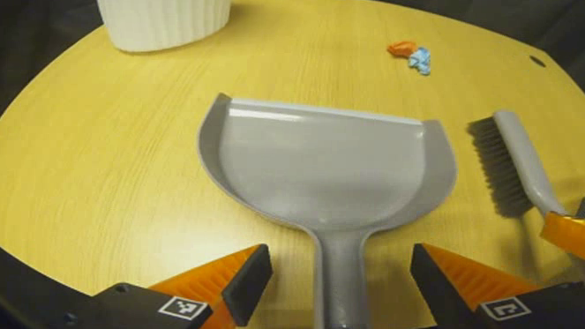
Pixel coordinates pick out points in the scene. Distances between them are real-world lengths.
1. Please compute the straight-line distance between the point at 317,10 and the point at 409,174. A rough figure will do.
44 cm
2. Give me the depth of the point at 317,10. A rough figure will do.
48 cm
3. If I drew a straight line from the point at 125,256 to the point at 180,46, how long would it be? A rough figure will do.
32 cm
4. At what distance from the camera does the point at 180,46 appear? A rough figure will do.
36 cm
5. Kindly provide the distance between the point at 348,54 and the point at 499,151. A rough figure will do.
26 cm
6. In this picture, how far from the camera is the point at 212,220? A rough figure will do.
21 cm
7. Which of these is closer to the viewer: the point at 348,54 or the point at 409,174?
the point at 409,174
